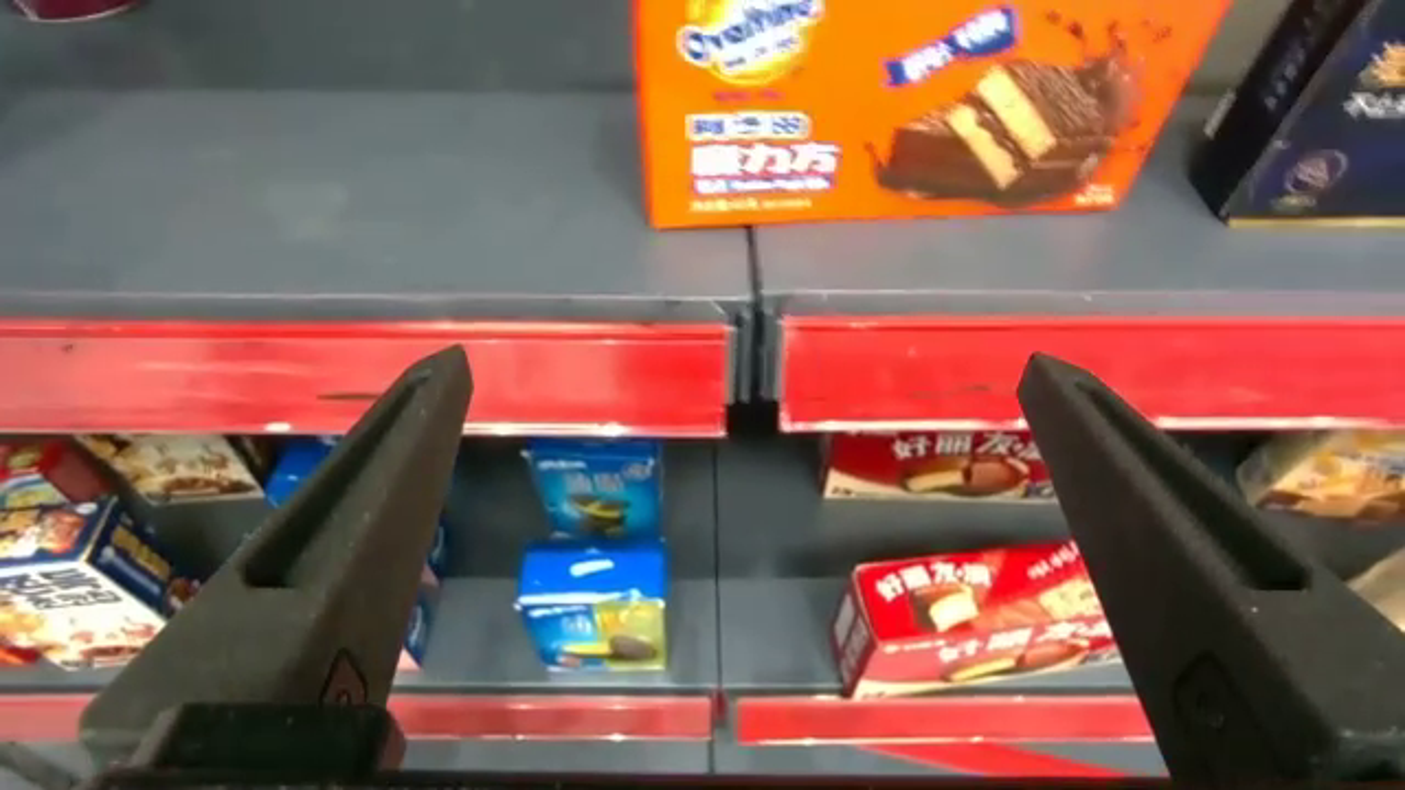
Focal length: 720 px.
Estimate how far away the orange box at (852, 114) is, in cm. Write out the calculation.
Real size ~ 17.3 cm
Edge pixels: (642, 114), (1166, 114)
Size in the image = 1166 - 642 = 524 px
Distance from the camera = focal length * real size / size in the image = 720 * 17.3 / 524 = 23.8 cm
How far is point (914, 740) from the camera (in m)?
0.58
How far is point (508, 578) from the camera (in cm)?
60.9
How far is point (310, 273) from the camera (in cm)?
24.9
